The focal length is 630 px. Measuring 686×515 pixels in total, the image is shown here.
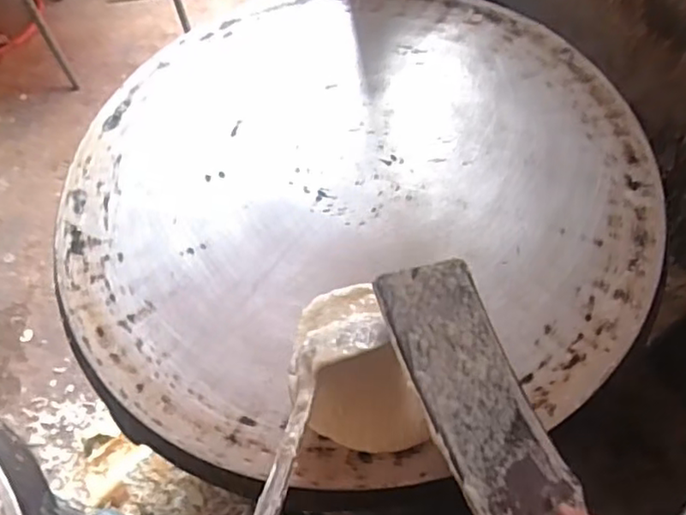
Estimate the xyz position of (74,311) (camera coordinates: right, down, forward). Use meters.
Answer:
(-0.267, 0.054, 0.641)

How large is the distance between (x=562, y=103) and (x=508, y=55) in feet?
0.319

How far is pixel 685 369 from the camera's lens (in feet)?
3.938

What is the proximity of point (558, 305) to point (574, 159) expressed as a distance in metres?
0.182

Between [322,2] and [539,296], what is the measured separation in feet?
1.614

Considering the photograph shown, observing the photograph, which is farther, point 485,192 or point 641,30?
point 641,30

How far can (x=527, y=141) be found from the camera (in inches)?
27.59

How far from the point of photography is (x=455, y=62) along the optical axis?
30.37 inches

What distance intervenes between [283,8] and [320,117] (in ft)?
0.701

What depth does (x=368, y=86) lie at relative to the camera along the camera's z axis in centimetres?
76.0

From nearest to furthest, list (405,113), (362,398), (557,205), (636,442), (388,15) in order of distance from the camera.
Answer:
(362,398)
(557,205)
(405,113)
(388,15)
(636,442)

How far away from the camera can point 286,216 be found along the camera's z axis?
665 millimetres

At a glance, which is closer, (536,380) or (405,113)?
(536,380)

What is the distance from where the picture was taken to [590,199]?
2.163 feet

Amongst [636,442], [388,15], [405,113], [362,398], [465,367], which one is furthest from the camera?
[636,442]

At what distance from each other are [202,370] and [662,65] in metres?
0.765

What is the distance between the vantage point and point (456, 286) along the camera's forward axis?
526 millimetres

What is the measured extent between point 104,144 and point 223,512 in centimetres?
66.8

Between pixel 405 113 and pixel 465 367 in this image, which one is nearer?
pixel 465 367

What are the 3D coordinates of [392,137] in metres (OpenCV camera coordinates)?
(0.055, -0.133, 0.709)

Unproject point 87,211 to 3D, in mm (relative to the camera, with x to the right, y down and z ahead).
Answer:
(-274, -49, 696)

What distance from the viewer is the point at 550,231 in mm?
638

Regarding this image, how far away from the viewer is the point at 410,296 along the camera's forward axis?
0.496m
